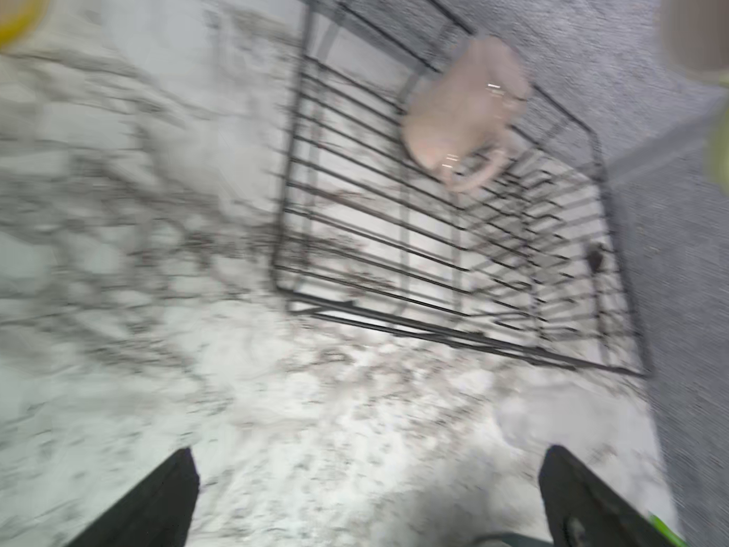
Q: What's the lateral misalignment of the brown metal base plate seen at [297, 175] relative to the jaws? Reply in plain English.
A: No brown metal base plate in view, so I can't say.
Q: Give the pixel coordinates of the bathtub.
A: I can't find the bathtub in this picture.
